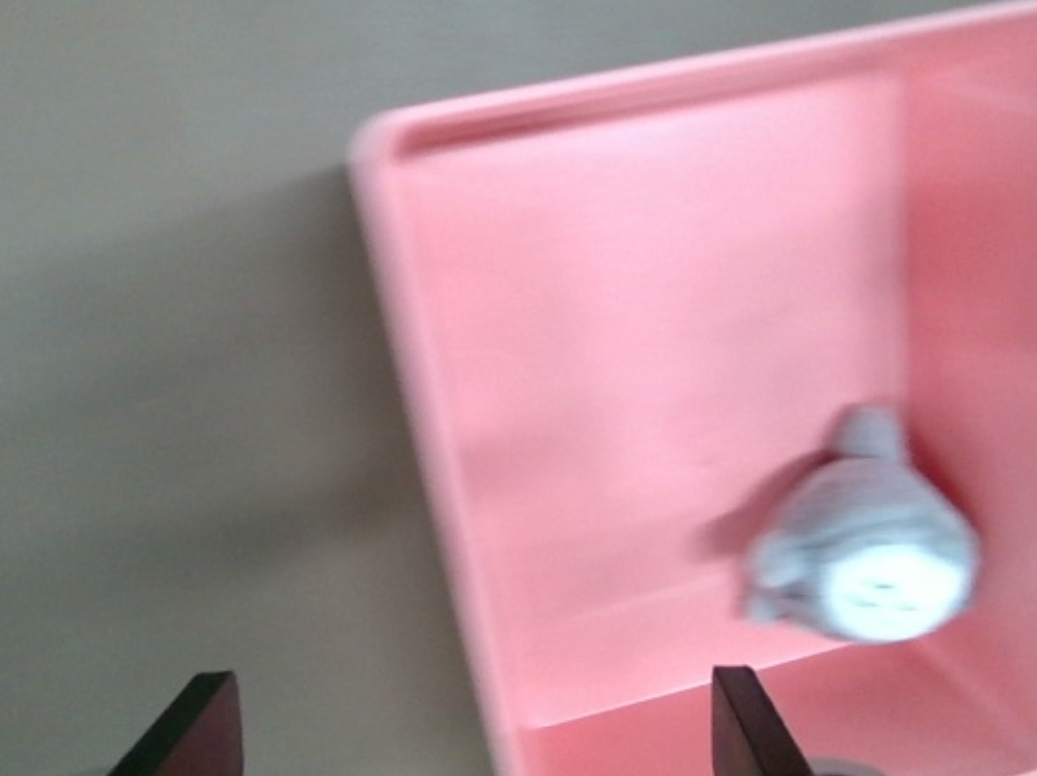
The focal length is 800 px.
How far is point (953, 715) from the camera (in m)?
0.383
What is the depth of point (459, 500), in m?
0.277
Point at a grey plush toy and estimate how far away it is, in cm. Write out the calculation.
Pixel: (866, 558)
Opposite edges: (792, 494), (960, 610)
Size in pixels = sqrt((960 - 792)^2 + (610 - 494)^2) = 204 px
Physical size: about 8.7 cm
Distance = focal length * physical size / size in pixels = 800 * 8.7 / 204 = 34.1 cm
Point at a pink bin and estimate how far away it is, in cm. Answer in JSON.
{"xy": [645, 269], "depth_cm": 35.0}
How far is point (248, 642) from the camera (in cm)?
37.2
